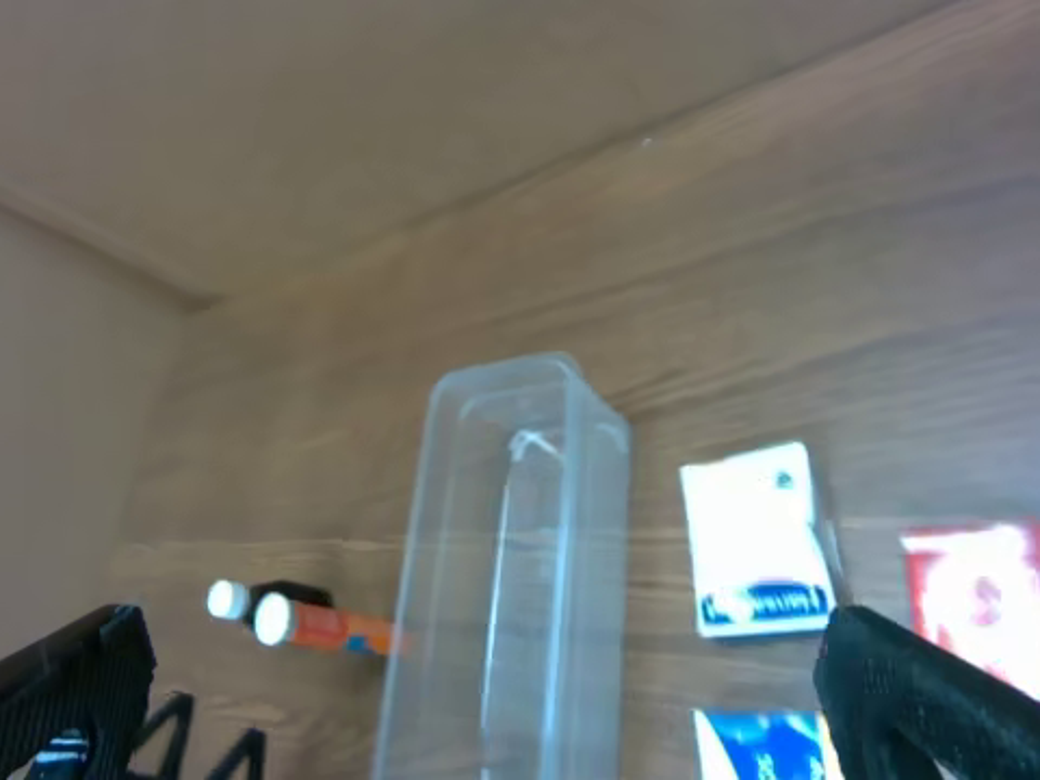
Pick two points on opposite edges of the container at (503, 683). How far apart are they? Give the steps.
Physical span ~ 15.7 cm
Edge pixels: (403, 565), (626, 573)
Apparent span = sqrt((626 - 403)**2 + (573 - 565)**2) = 223 px
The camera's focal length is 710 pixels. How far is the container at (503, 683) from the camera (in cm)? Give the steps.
Depth = focal length * physical span / apparent span = 710 * 15.7 / 223 = 50.0 cm
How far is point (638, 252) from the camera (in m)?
0.602
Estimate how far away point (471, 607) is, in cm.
55.2
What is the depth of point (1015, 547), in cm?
35.9
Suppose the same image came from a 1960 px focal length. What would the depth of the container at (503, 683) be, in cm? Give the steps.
Depth = focal length * physical span / apparent span = 1960 * 15.7 / 223 = 138.0 cm
